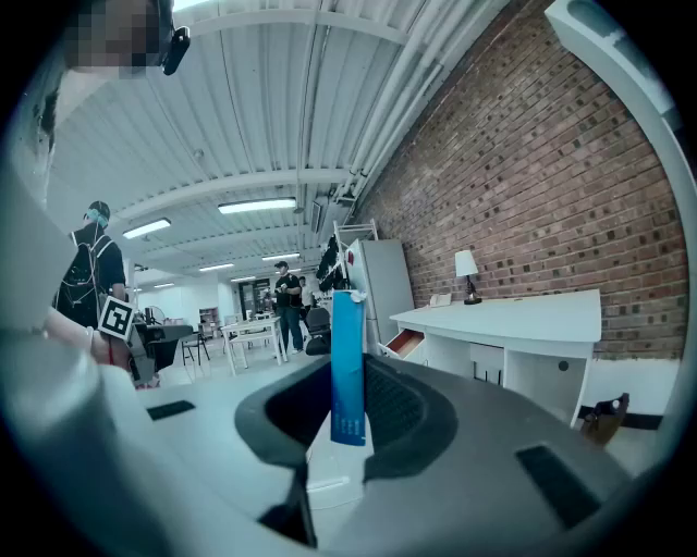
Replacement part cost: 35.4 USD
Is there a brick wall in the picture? Yes, there is.
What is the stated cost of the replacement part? 35.4 USD
Estimate the true distance between point <225, 186> and the open drawer at <403, 343>. The vector from point <225, 186> to the open drawer at <403, 343> has a length of 281 centimetres.
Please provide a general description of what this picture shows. The picture shows a wide-angle view from a gripper holding a blue, box-like object in a large room with a brick wall, white furniture and several people in the background.
depth check: the open drawer at <403, 343> vs point <386, 246>, which is farther Of the two, the open drawer at <403, 343> and point <386, 246>, the farther is point <386, 246>.
Which one is deeper in the image, point <199, 309> or point <260, 163>? When point <260, 163> and point <199, 309> are compared by camera distance, the farther is point <199, 309>.
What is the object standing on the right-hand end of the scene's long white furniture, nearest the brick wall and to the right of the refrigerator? It is a small table lamp with a white shade and a dark base.
